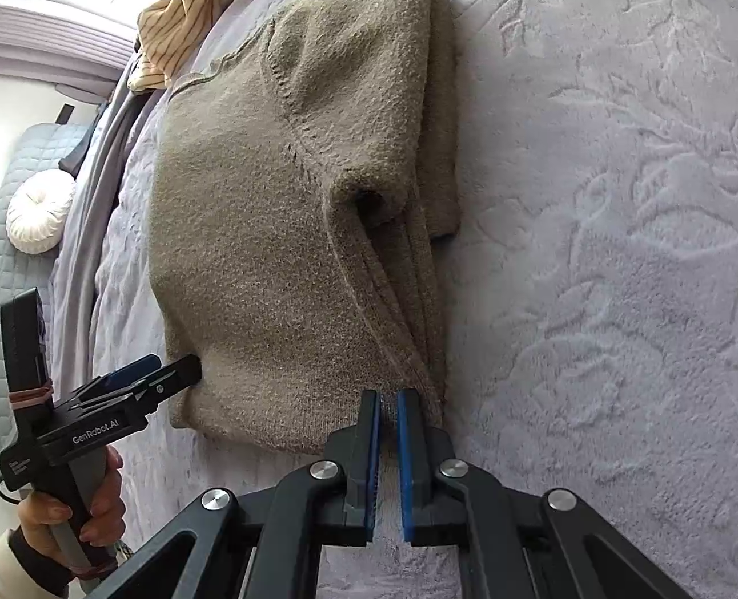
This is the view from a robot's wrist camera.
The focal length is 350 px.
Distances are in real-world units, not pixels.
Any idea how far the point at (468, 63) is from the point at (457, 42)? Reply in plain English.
It's about 0.019 metres.
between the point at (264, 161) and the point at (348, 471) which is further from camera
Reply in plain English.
Looks like the point at (264, 161).
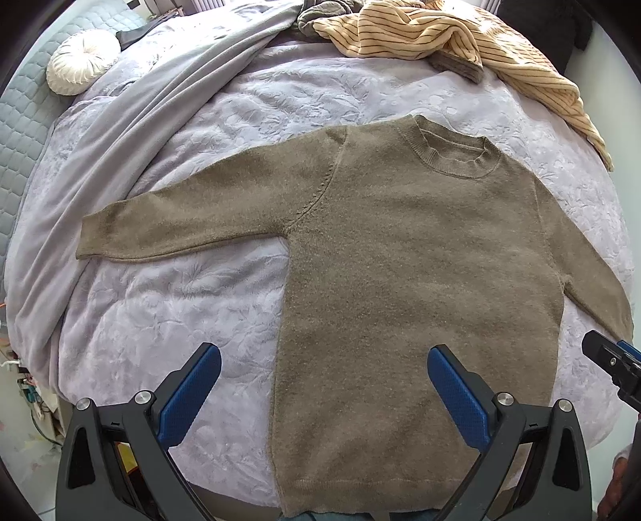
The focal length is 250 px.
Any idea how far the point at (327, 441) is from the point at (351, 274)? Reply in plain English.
It's about 0.195 metres.
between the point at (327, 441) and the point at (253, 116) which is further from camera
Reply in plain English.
Looks like the point at (253, 116).
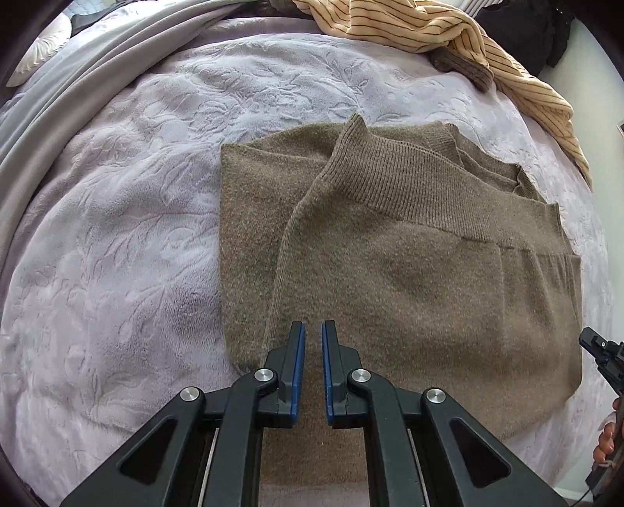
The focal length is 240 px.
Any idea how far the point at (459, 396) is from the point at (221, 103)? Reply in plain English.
It's about 0.325 metres.
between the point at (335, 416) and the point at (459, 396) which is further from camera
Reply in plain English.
Looks like the point at (459, 396).
